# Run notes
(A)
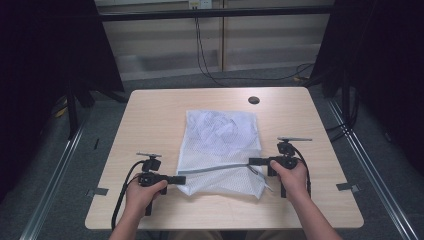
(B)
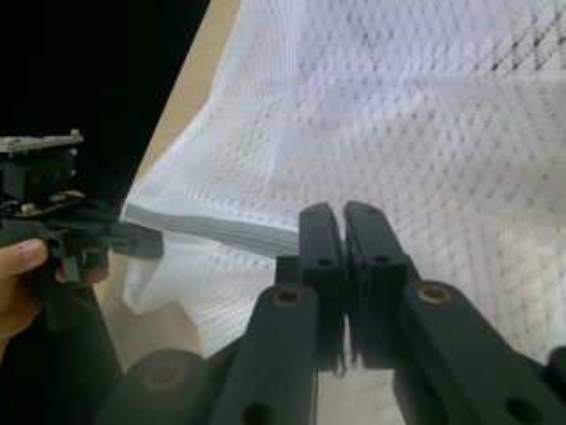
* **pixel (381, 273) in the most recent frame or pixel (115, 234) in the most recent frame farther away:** pixel (115, 234) in the most recent frame
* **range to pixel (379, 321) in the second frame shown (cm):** 7.6
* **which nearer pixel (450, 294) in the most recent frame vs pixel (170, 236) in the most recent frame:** pixel (450, 294) in the most recent frame
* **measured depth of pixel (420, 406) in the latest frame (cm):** 6.3
